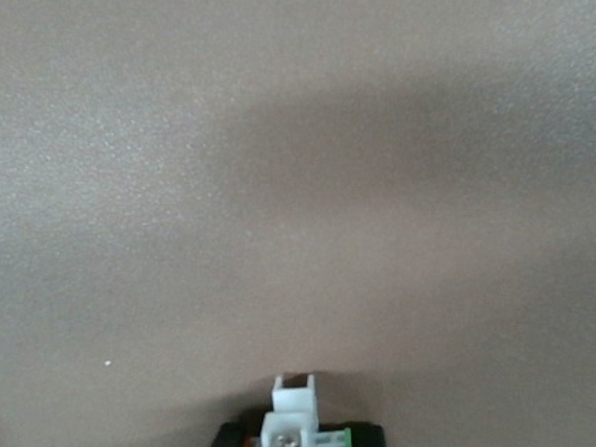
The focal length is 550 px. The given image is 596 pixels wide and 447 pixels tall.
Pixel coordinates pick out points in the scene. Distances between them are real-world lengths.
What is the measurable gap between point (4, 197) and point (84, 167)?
0.076 feet

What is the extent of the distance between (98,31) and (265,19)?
4.2 centimetres

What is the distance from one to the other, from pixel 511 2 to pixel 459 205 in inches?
2.04

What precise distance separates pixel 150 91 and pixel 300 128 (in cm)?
3.9

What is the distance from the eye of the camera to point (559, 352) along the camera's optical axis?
148 millimetres

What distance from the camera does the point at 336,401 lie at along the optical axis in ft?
0.503

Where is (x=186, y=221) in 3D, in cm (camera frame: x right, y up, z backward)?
(-3.0, 0.0, -14.9)

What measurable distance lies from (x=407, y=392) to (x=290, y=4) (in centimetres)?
10.8

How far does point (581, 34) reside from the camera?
0.450 feet

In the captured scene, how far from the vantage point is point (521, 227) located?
14.4 centimetres

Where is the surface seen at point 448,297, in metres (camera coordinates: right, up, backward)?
(0.041, -0.021, -0.148)

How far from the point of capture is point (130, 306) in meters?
0.153

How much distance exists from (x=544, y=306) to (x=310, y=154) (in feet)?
0.251

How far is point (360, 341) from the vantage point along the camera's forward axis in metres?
0.150

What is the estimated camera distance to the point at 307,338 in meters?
0.151

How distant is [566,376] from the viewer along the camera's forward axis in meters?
0.148

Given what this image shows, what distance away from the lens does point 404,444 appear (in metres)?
0.154

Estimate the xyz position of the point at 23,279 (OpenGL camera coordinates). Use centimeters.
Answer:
(-7.5, -1.6, -15.3)
